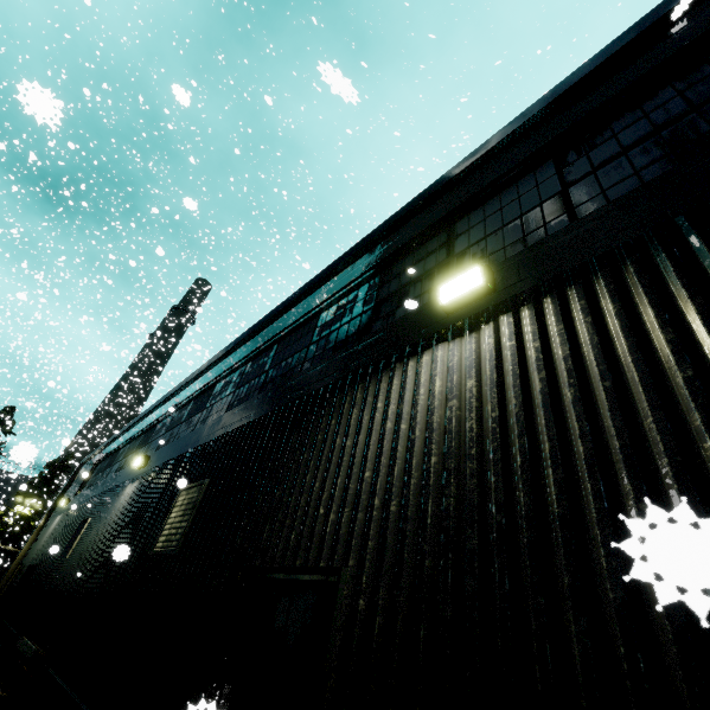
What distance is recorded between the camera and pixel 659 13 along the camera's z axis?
11.5ft

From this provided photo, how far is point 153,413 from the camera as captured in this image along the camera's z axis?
1220cm

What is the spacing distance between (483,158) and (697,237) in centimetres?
304

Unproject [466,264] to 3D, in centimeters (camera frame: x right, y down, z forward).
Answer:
(118, -95, 402)

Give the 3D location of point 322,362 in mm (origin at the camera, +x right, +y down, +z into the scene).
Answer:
(-413, 92, 4930)

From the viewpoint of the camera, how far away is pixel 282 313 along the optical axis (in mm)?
7482

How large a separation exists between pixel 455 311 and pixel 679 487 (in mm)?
2122

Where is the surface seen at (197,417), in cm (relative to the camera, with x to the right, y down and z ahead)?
(-355, 142, 852)

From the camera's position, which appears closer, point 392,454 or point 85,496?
point 392,454

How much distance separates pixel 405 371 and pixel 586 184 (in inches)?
89.8

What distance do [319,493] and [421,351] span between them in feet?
5.22

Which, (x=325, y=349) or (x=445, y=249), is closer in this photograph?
(x=445, y=249)

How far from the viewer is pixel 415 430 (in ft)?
9.76

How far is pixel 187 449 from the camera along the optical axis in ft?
23.5

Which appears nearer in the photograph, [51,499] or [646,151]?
[646,151]

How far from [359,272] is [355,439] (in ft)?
10.0

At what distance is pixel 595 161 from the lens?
343 centimetres

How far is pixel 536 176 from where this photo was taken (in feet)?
13.1

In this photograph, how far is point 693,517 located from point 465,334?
2.67m

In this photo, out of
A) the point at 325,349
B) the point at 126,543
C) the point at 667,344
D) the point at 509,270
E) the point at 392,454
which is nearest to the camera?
the point at 667,344

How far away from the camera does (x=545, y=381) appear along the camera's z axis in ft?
7.80

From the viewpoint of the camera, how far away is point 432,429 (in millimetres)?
2851

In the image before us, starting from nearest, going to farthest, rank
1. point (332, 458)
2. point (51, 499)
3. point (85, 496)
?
1. point (332, 458)
2. point (85, 496)
3. point (51, 499)
